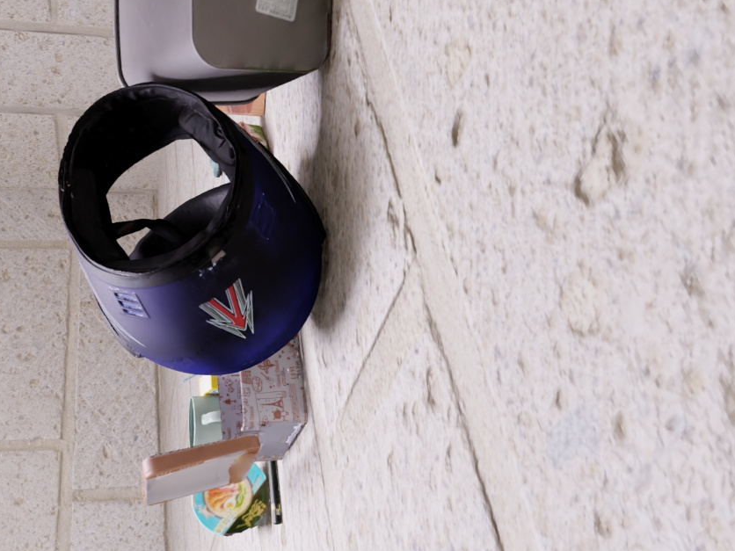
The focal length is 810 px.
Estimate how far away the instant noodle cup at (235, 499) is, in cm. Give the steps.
Endpoints: (194, 513), (267, 475)
Physical span ≈ 12.0 cm
Apparent span = √((267 - 194)² + (513 - 475)²) = 82 px
Depth = focal length · physical span / apparent span = 810 · 12.0 / 82 = 118.5 cm
